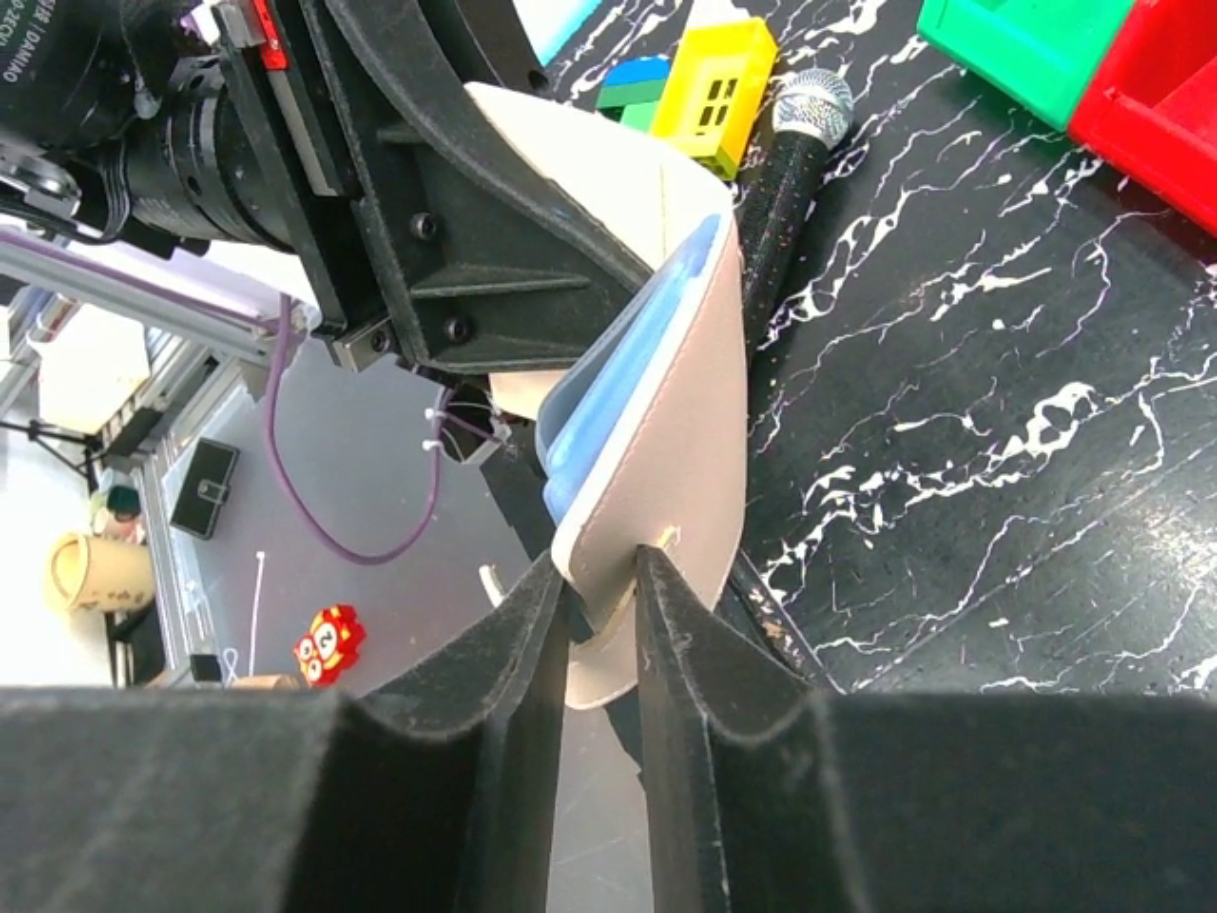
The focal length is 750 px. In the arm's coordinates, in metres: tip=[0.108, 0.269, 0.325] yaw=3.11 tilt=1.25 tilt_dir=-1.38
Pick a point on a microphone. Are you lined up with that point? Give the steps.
Microphone: at (812, 109)
Spot straight below the gripper: (929, 656)
Error right in the picture ~ -0.015 m
Error up in the picture ~ 0.327 m
Picture right, in the arm's axes = (cos(yaw), sin(yaw)) = (cos(3.11), sin(3.11)) = (-1.000, 0.032)
Picture up, in the arm's axes = (-sin(yaw), cos(yaw)) = (-0.032, -1.000)
Move = error right * picture right + error up * picture up = -0.015 * (-1.000, 0.032) + 0.327 * (-0.032, -1.000) = (0.005, -0.327) m
New position = tip + move = (0.108, 0.269) + (0.005, -0.327) = (0.113, -0.058) m
Length of the move = sqrt(0.005**2 + (-0.327)**2) = 0.327 m
Lined up (within 0.02 m)? 0.327 >= 0.02, so no
